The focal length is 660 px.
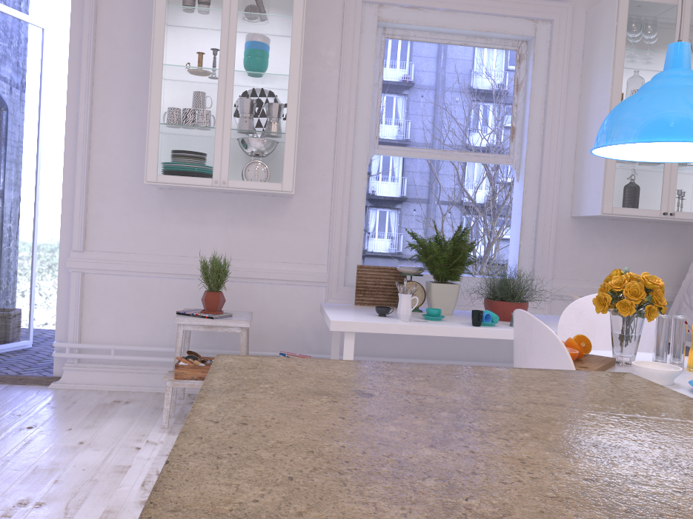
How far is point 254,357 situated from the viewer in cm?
97

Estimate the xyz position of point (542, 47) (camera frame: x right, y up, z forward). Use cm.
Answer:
(126, 136, 422)

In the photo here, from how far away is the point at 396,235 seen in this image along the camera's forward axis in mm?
7533

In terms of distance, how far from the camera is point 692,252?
4.36 m

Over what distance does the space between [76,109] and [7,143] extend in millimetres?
991

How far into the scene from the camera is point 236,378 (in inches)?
32.8

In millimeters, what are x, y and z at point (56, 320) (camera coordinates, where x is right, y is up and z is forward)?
(-1769, -371, 3997)

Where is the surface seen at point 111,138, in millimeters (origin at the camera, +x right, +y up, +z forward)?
(-1411, 726, 3934)

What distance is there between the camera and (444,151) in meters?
4.29

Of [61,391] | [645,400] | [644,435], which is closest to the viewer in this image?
[644,435]

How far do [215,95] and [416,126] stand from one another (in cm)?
136

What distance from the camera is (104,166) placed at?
3938mm

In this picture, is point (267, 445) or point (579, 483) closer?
point (579, 483)

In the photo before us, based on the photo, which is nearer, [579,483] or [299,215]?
[579,483]

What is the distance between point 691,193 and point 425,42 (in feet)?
6.14

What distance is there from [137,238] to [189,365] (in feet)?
3.56

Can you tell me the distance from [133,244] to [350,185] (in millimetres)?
1377

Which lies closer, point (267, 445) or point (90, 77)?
point (267, 445)

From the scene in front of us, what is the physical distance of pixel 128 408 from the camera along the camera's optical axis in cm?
359

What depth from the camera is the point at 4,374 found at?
13.6 ft

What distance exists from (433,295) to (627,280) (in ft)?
4.53

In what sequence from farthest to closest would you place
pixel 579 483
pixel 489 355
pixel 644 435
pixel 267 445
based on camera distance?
pixel 489 355 → pixel 644 435 → pixel 267 445 → pixel 579 483

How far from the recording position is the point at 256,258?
4060mm
